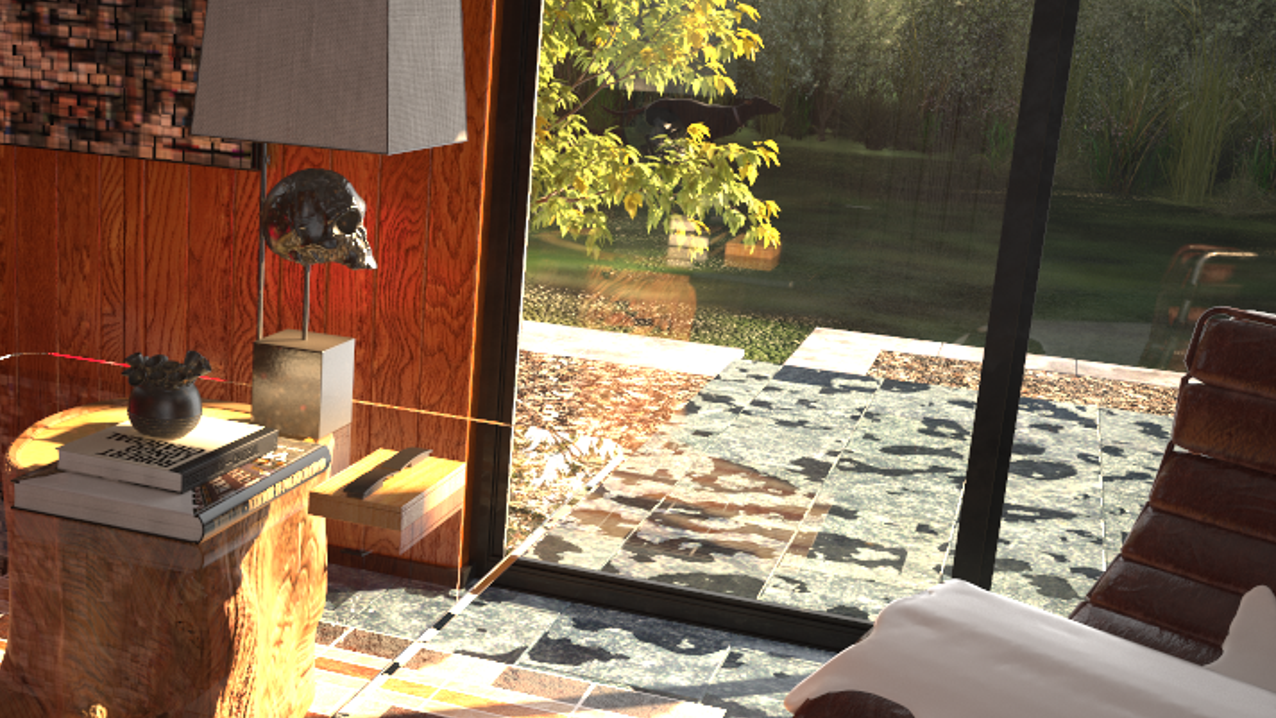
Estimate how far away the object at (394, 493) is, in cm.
218.8
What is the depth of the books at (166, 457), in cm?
217.7
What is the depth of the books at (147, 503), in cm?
217.7
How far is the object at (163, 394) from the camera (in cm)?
217.3
